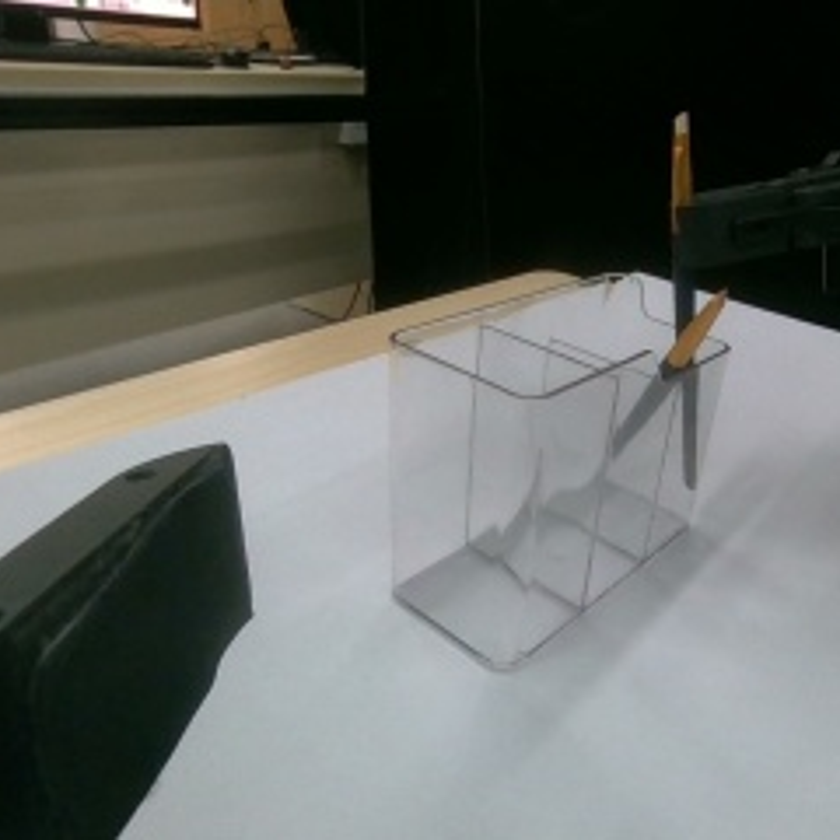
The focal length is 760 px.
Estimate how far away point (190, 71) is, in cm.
139.5
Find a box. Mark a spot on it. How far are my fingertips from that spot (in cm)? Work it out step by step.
Where the fingertips would meet: at (600, 470), depth ≈ 11.4 cm
Box: at (544, 481), depth ≈ 22.4 cm
Forward = object depth - fingertip depth = 22.4 - 11.4 = 11.0 cm
Right of the fingertips ≈ -0.7 cm
Down from the fingertips ≈ 1.0 cm
Total distance = √(forward² + right² + down²) = √(11.0² + (-0.7)² + 1.0²) = 11.1 cm
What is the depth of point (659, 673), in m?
0.26
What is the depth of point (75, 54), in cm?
141.6
